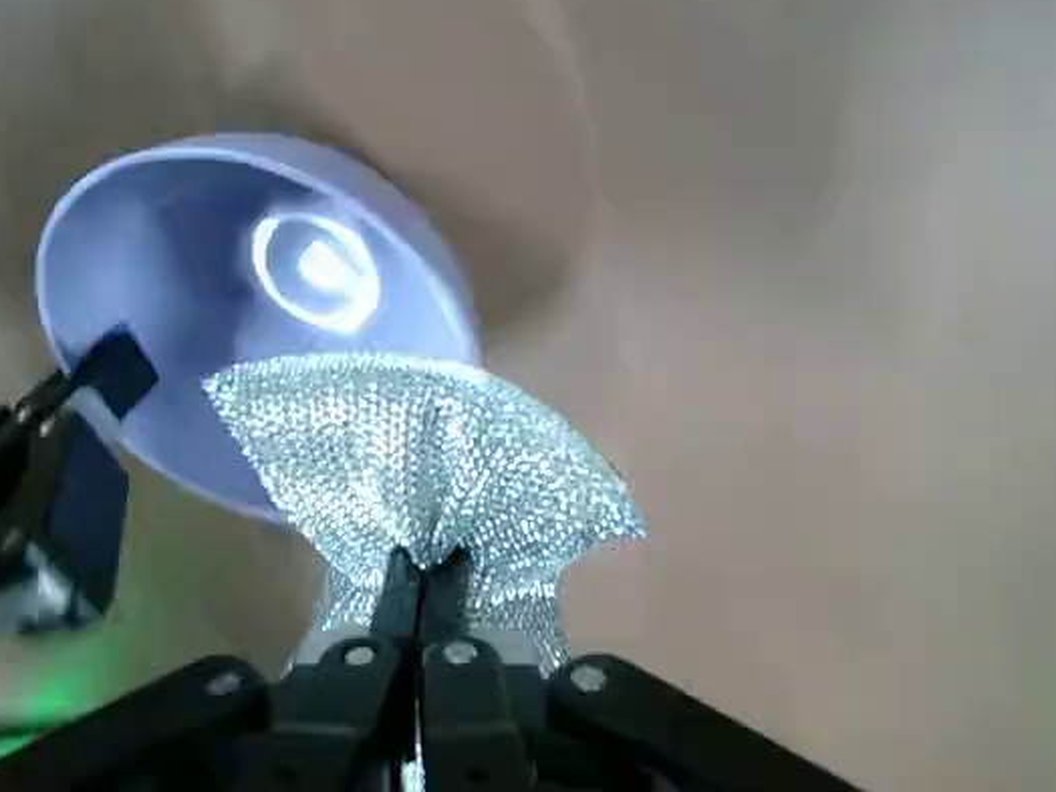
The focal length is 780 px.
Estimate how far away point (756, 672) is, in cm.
37.8
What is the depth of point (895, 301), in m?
0.249
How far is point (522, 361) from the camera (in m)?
0.291
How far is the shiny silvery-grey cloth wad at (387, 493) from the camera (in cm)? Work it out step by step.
Physical size ≈ 7.3 cm
Edge pixels: (254, 469), (630, 539)
Apparent size = sqrt((630 - 254)^2 + (539 - 469)^2) = 382 px
Distance from the camera = focal length * physical size / apparent size = 780 * 7.3 / 382 = 14.9 cm
